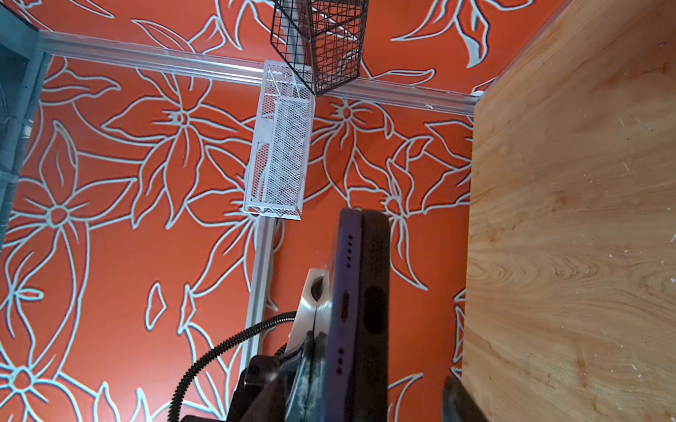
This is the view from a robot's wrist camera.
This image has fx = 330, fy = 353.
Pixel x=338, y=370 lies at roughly 8.8 centimeters from the camera.
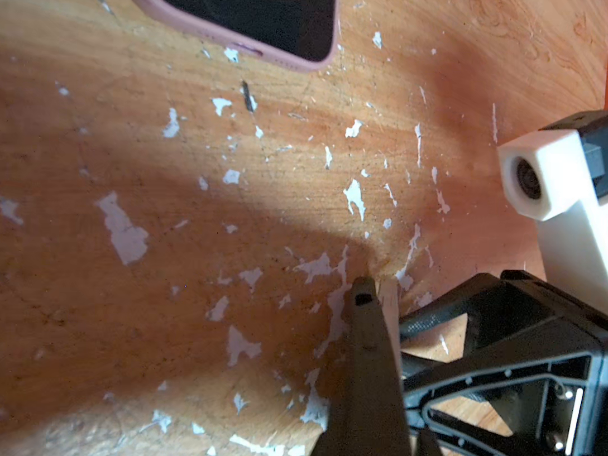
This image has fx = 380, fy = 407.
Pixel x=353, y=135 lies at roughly 17.5 centimeters from the camera.
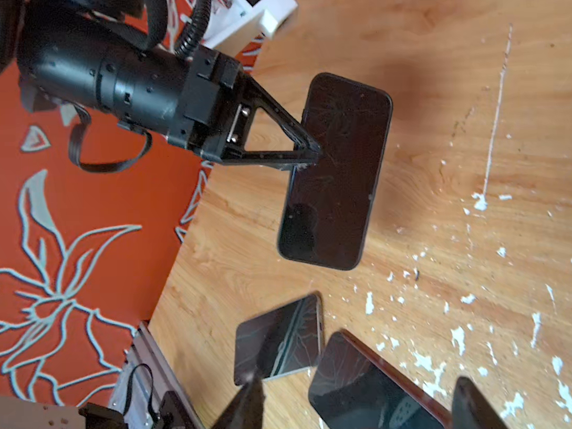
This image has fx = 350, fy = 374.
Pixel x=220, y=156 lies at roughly 26.6 centimeters from the camera.
